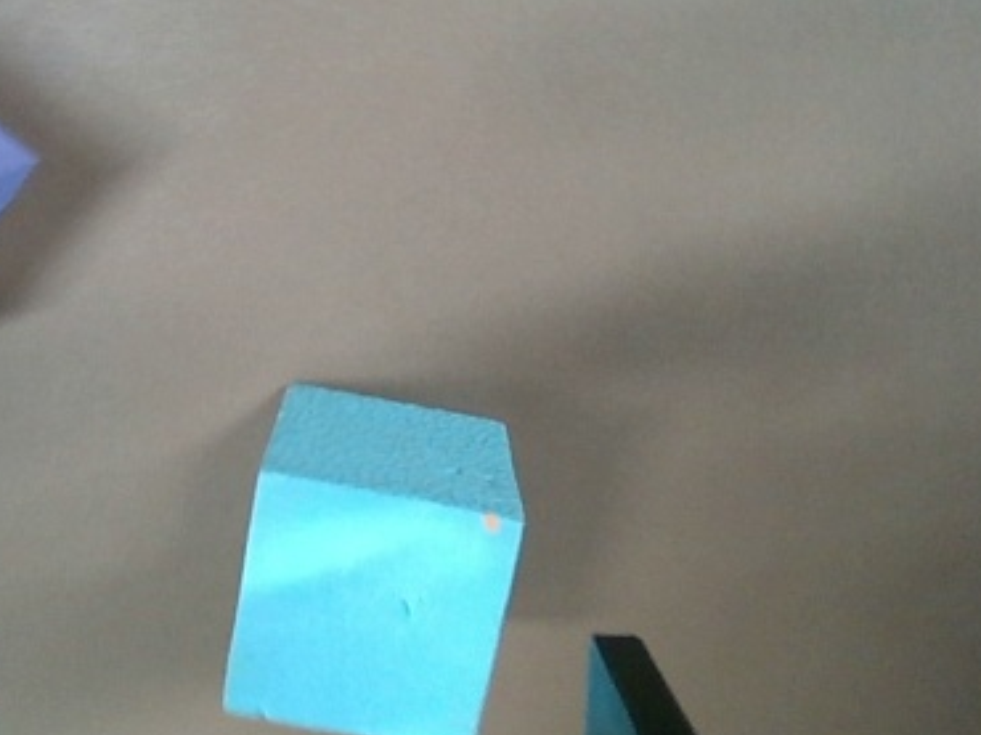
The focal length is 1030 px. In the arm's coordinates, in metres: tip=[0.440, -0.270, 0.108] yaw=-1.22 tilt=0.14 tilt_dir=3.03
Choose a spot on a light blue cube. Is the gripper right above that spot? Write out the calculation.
Light blue cube: pixel (372, 574)
Spot straight below the gripper: (319, 527)
Offset right in the picture ~ 0.011 m
Offset up in the picture ~ -0.011 m
Picture right, in the arm's axes = (cos(yaw), sin(yaw)) = (cos(-1.22), sin(-1.22)) = (0.344, -0.939)
Picture up, in the arm's axes = (-sin(yaw), cos(yaw)) = (0.939, 0.344)
Move = offset right * picture right + offset up * picture up = 0.011 * (0.344, -0.939) + (-0.011) * (0.939, 0.344) = (-0.007, -0.014) m
New position = tip + move = (0.440, -0.270) + (-0.007, -0.014) = (0.433, -0.284) m
Distance to move = sqrt((-0.007)**2 + (-0.014)**2) = 0.016 m
Lined up (within 0.02 m)? 0.016 < 0.02, so yes
